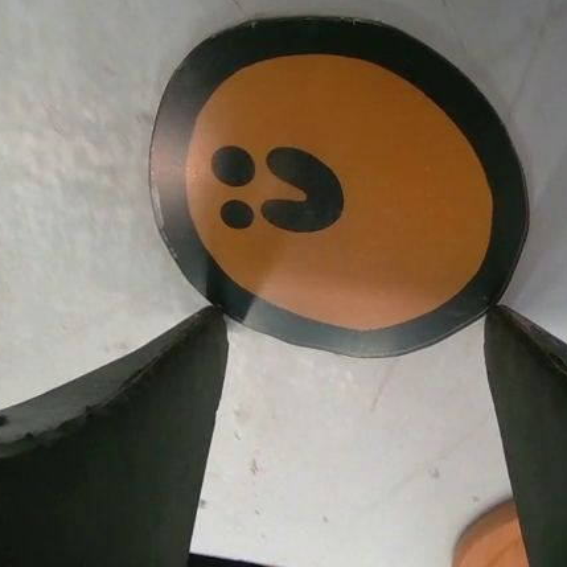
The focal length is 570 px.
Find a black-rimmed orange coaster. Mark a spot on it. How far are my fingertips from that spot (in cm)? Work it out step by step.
Where the fingertips would meet: pixel (352, 319), depth: about 14.9 cm
Black-rimmed orange coaster: pixel (340, 196), depth: about 12.8 cm
Ahead = object depth - fingertip depth = 12.8 - 14.9 = -2.1 cm
Right of the fingertips: about -0.3 cm
Down from the fingertips: about -3.0 cm
Distance = sqrt(ahead^2 + right^2 + down^2) = sqrt((-2.1)^2 + (-0.3)^2 + (-3.0)^2) = 3.7 cm
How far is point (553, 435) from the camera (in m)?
0.10
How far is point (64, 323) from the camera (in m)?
0.15
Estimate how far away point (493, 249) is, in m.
0.14
